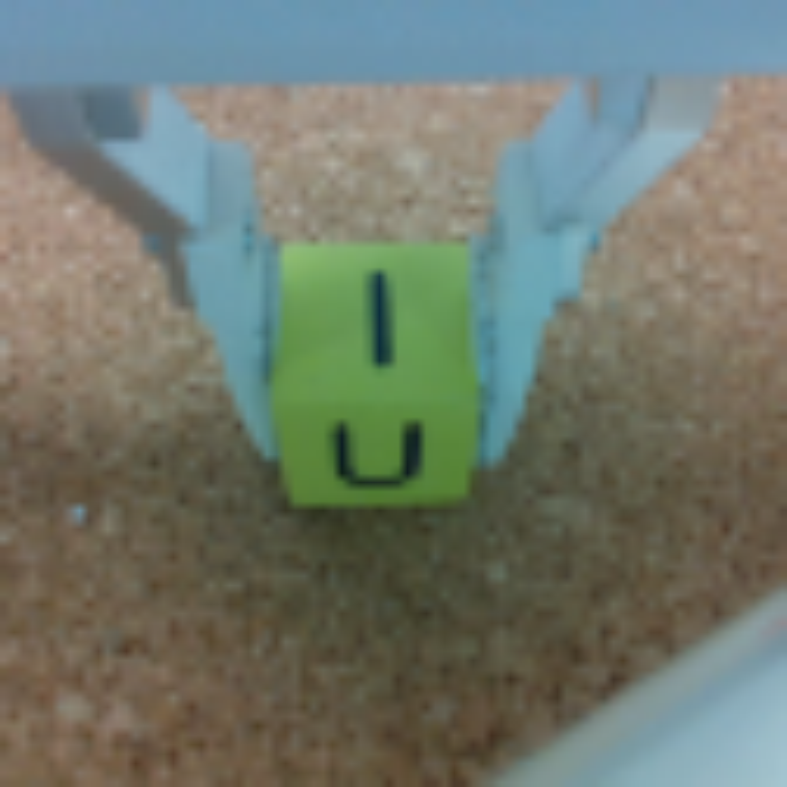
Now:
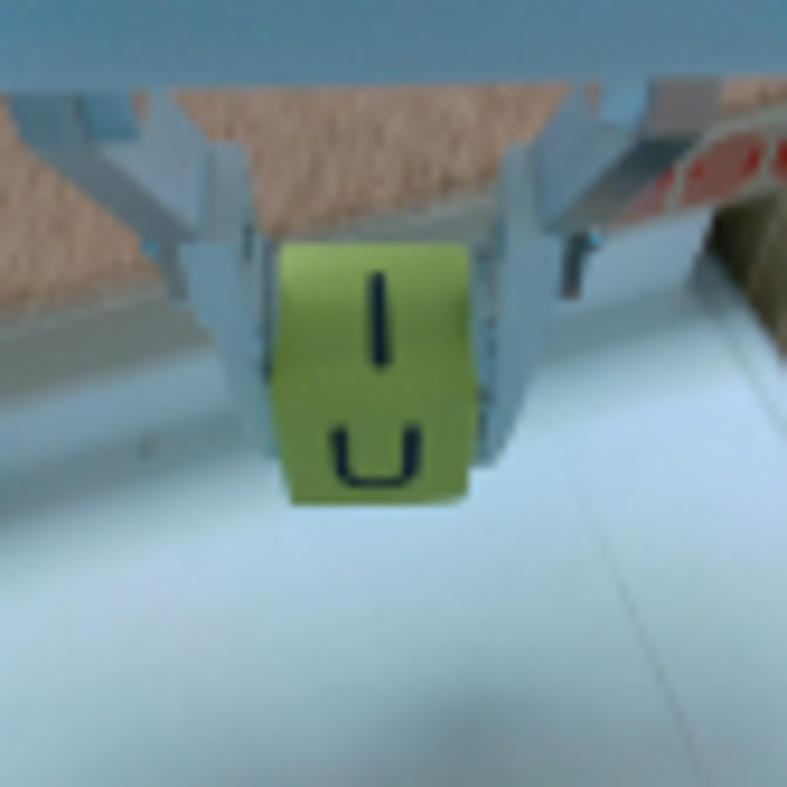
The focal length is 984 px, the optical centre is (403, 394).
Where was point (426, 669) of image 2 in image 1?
out of view
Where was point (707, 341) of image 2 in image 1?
out of view
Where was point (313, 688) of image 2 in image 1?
out of view
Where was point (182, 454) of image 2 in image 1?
out of view
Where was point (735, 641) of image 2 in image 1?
out of view
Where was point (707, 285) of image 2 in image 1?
out of view
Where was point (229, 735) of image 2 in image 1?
out of view
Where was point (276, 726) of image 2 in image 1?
out of view
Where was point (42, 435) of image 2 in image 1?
out of view
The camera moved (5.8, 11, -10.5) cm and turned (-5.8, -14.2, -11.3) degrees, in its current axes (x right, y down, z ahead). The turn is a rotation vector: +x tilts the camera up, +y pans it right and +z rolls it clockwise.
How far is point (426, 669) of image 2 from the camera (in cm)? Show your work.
Match in image 1: out of view, so can't triangulate
Estimated depth ≈ 30.0 cm
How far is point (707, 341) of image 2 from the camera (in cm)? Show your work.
Match in image 1: out of view, so can't triangulate
Estimated depth ≈ 35.3 cm
